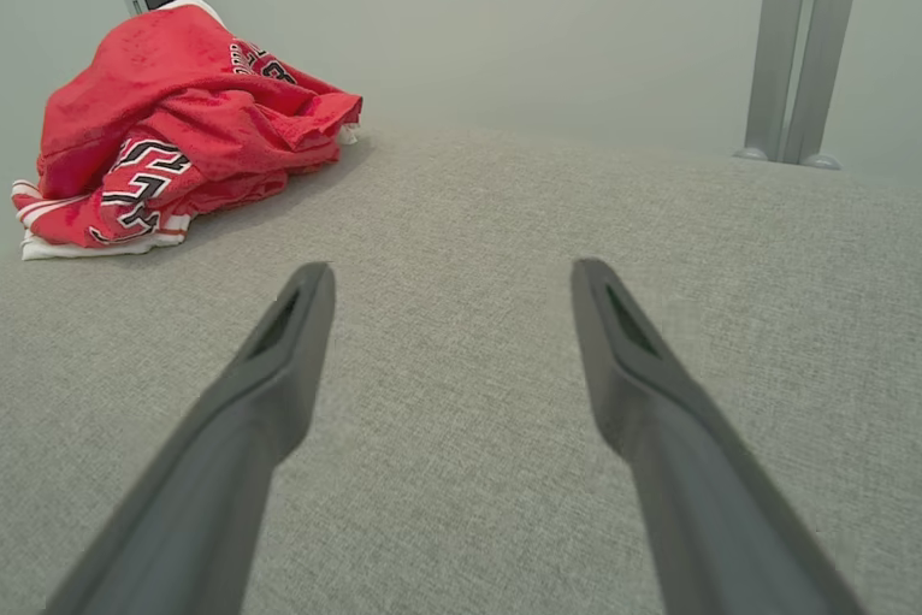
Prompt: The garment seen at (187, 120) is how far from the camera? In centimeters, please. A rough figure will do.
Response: 38 centimeters

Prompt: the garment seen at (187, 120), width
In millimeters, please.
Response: 226 millimeters

